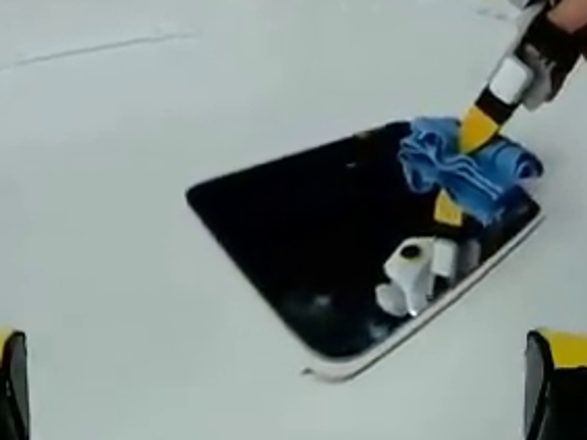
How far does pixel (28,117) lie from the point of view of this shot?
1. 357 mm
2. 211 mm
1.
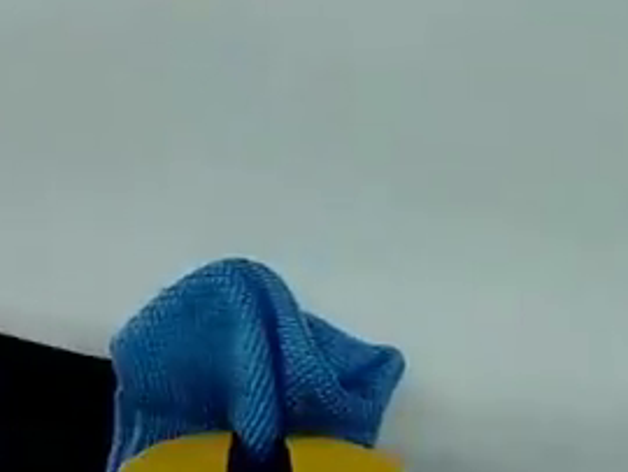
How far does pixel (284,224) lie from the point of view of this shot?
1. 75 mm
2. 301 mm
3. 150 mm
3.
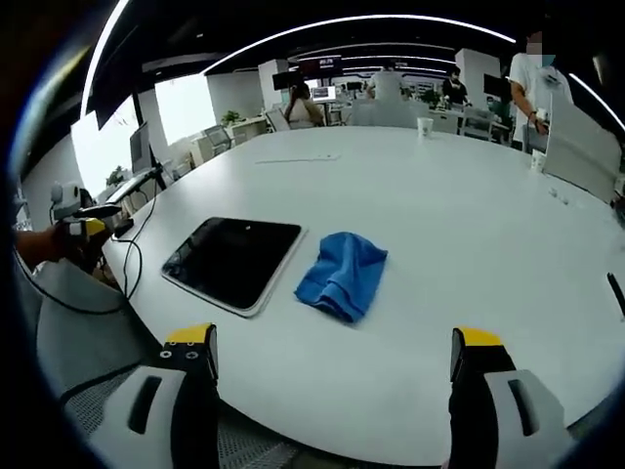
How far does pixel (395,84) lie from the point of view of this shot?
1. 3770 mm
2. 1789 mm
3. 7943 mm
2.
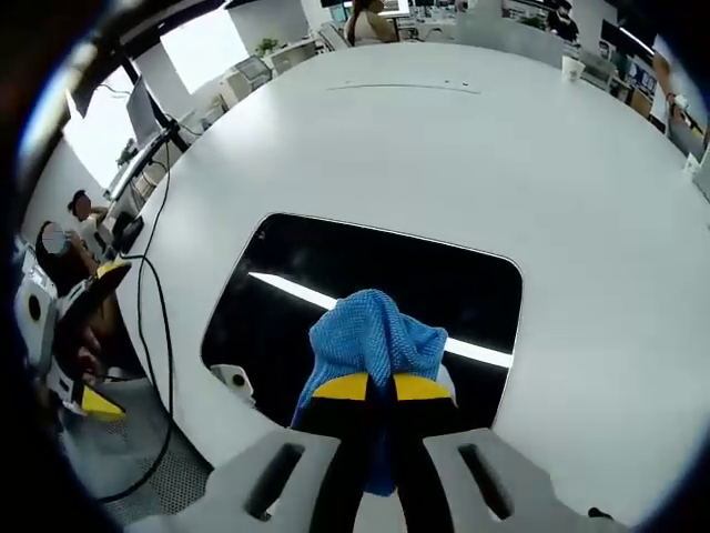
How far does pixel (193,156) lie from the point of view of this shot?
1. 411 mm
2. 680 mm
1.
